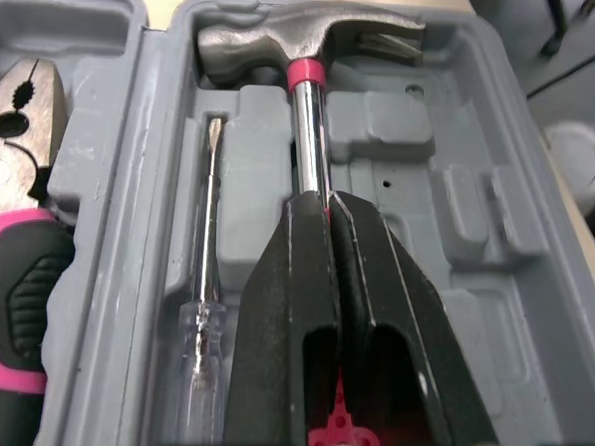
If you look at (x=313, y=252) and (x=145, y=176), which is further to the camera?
(x=145, y=176)

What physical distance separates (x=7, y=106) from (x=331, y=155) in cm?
9.8

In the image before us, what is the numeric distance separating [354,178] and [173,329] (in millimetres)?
66

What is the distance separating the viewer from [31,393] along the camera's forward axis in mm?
86

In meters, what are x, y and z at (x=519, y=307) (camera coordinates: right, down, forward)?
(0.061, 0.023, 0.106)

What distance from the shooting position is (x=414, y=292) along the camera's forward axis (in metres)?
0.064

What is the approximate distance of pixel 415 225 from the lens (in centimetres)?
11.6

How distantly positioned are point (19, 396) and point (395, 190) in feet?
0.354

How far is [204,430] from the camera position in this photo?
81 millimetres

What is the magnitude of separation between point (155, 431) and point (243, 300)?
4.2 centimetres

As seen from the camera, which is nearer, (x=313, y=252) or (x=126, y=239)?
(x=313, y=252)

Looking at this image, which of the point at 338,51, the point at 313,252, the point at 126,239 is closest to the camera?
the point at 313,252

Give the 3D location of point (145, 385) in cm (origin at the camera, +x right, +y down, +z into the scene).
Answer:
(-3.4, 3.7, 8.8)

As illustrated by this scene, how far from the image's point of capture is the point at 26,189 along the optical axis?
10.6 cm

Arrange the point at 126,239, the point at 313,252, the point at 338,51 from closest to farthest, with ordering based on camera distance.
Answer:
1. the point at 313,252
2. the point at 126,239
3. the point at 338,51

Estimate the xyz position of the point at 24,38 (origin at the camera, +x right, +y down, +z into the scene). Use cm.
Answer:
(-9.8, -6.6, 13.9)

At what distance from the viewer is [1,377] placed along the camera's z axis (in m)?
0.084

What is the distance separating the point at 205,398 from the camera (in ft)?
0.277

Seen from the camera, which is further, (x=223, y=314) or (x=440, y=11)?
(x=440, y=11)

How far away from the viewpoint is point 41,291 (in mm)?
95

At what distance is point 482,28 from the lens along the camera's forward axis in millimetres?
149

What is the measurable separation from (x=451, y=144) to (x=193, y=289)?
0.093 metres

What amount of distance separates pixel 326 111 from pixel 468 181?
0.050 m
